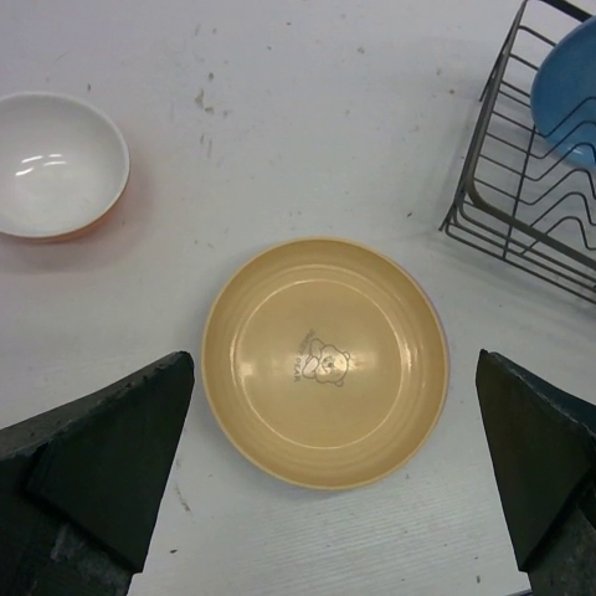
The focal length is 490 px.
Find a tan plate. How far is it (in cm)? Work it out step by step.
Location: (325, 354)
Edge pixels: (235, 274), (413, 452)
Span in the image = √((413 - 235)² + (452 - 274)²) = 252 px
True span ≈ 19.6 cm
Distance = focal length · true span / span in the image = 490 · 19.6 / 252 = 38.1 cm
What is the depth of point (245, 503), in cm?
36.4
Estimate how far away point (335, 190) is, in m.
0.456
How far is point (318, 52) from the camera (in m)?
0.495
